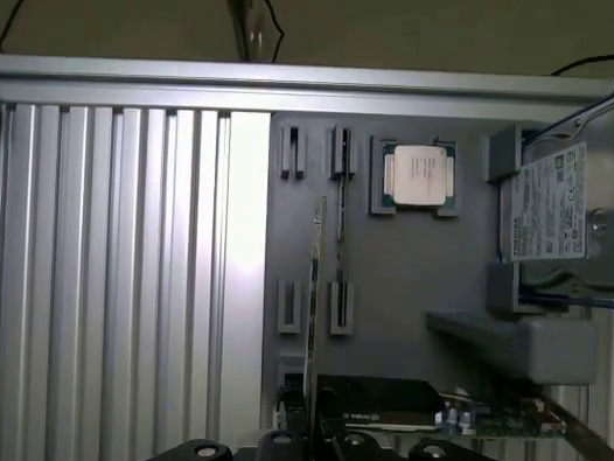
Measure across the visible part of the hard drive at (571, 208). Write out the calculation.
True size ≈ 10.3 cm
Endpoints: (571, 116), (571, 299)
Size in the image = 299 − 116 = 183 px
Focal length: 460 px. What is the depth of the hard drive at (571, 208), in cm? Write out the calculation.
Distance from the camera = focal length × true size ÷ size in the image = 460 × 10.3 ÷ 183 = 25.9 cm
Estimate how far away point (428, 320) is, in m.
0.327
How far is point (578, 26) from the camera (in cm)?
123.3
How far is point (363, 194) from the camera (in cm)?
33.3
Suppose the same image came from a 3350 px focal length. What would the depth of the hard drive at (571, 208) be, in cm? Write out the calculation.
Distance from the camera = focal length × true size ÷ size in the image = 3350 × 10.3 ÷ 183 = 188.6 cm
